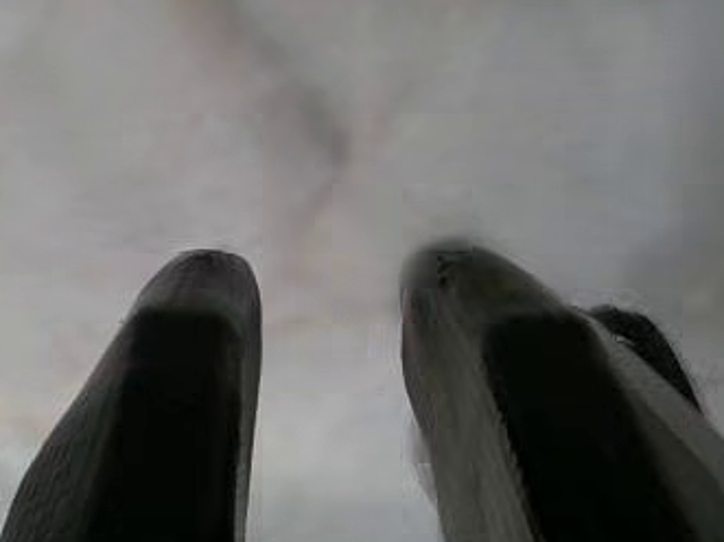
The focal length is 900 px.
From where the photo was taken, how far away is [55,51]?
0.70m

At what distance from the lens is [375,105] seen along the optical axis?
0.67 metres

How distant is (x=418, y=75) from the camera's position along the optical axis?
0.66 meters

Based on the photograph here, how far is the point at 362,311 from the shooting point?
0.68 metres

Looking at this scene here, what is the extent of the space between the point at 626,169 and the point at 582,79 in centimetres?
7.1

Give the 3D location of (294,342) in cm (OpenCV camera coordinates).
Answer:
(-5.3, 5.4, 68.6)

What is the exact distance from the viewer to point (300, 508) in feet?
2.27

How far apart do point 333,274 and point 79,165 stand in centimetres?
22.5

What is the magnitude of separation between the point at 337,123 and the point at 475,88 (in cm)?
10.5

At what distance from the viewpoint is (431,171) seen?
2.180ft

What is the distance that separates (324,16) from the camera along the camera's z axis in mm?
664

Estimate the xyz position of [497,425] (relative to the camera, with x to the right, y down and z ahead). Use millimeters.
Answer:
(10, 11, 67)

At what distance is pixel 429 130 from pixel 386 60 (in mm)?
62

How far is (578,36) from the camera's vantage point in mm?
649

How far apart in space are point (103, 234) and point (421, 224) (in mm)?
252

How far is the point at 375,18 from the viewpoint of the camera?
66.0 centimetres

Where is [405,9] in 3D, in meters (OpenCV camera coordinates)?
(0.032, -0.195, 0.657)

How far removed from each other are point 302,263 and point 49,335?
8.66 inches
